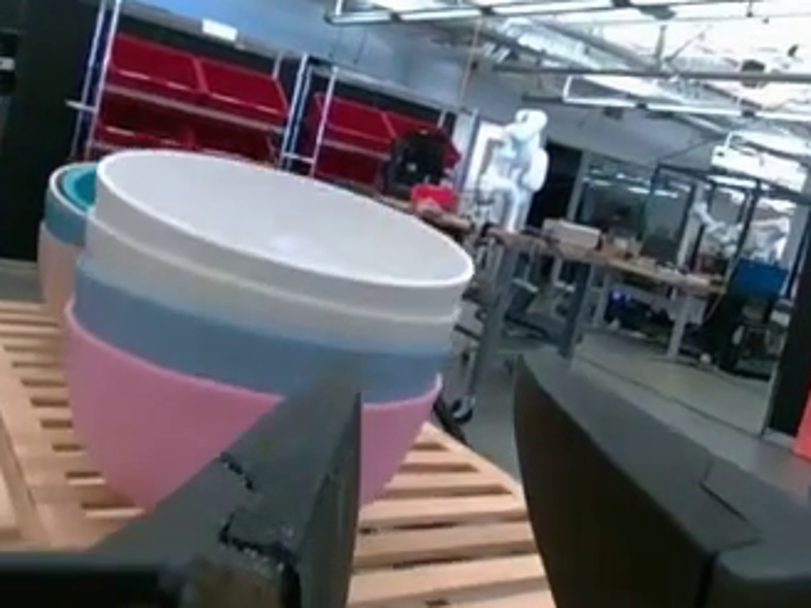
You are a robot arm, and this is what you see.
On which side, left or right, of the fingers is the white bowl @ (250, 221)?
Left
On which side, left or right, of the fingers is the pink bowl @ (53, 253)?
Left
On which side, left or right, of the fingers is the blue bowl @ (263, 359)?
Left
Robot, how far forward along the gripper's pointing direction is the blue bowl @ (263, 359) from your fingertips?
129 millimetres
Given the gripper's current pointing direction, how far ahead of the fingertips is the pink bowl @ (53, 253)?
326 millimetres
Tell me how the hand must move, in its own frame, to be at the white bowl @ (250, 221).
Left: 57 millimetres, down: 54 millimetres, forward: 232 millimetres
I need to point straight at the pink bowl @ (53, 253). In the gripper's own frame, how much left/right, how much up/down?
Left: 184 millimetres, down: 105 millimetres
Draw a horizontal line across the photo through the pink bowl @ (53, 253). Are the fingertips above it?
No
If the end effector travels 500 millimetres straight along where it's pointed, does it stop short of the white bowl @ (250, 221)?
No
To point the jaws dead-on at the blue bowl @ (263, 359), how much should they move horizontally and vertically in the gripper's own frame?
Left: 41 millimetres, down: 66 millimetres
